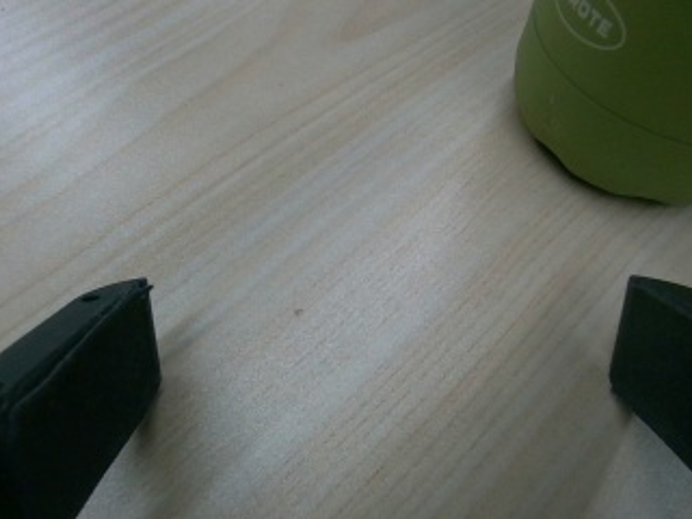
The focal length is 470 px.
[request] What's the depth of the point at (364, 120) in this frame in millimetres? A rough figure will do. Tell me briefly.
[reply] 130 millimetres or so.
[request] What's the depth of the point at (161, 305) in this frame in millimetres? A rough figure will do. Tell me briefly.
[reply] 104 millimetres or so.
[request] What's the depth of the point at (379, 470) in this frame in millimetres? A rough figure will do. Tell me briefly.
[reply] 89 millimetres or so.
[request] What's the depth of the point at (634, 221) in this frame in millimetres? A rough figure will do. Tell me briefly.
[reply] 115 millimetres or so.
[request] What's the depth of the point at (72, 411) in this frame in millimetres? A rough figure will do. Tell me briefly.
[reply] 61 millimetres or so.
[request] What's the depth of the point at (481, 111) in this frame in millimetres? A rough figure will do. Tell me briefly.
[reply] 132 millimetres or so.
